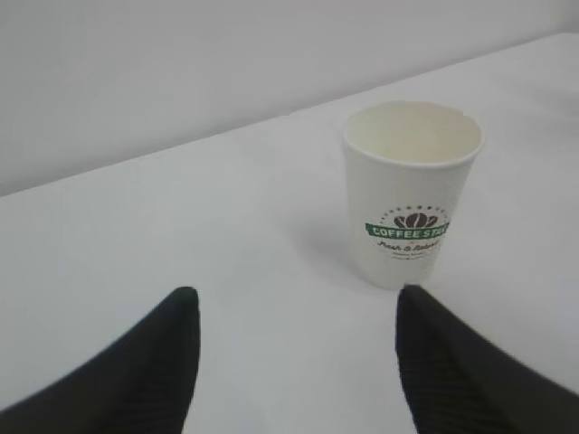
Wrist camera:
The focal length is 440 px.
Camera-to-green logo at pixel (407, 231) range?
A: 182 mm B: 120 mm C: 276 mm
C
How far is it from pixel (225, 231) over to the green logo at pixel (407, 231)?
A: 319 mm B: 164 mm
B
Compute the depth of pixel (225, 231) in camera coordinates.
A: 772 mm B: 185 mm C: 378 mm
C
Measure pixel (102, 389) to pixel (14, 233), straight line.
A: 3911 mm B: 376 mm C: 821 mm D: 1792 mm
B
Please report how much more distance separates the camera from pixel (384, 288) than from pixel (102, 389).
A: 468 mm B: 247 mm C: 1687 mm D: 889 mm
B
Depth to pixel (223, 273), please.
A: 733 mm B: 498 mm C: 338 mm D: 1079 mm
C
